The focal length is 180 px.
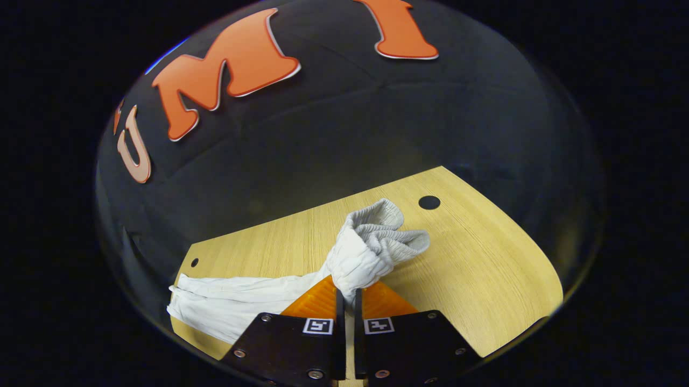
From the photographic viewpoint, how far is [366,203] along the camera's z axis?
0.486 m

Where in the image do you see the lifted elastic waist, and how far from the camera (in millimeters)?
(377, 236), 151 millimeters

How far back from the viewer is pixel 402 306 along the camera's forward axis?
0.084 m

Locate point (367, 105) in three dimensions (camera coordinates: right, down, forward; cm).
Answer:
(5.6, -26.3, 37.6)

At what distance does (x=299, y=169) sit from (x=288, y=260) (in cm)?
27.1

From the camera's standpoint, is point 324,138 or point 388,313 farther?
point 324,138

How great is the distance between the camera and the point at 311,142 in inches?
16.41

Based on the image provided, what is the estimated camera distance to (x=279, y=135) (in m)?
0.385

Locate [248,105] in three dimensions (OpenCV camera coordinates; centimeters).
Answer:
(-23.0, -24.9, 30.7)

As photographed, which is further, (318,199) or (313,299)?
(318,199)

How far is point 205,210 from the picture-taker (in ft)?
1.495

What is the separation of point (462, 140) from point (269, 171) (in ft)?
2.025

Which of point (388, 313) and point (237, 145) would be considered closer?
point (388, 313)

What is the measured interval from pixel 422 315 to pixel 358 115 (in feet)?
1.472

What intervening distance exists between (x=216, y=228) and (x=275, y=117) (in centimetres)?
49.1

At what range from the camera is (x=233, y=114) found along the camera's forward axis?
12.17 inches

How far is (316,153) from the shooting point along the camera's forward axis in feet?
1.437

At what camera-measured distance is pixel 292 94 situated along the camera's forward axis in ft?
1.047
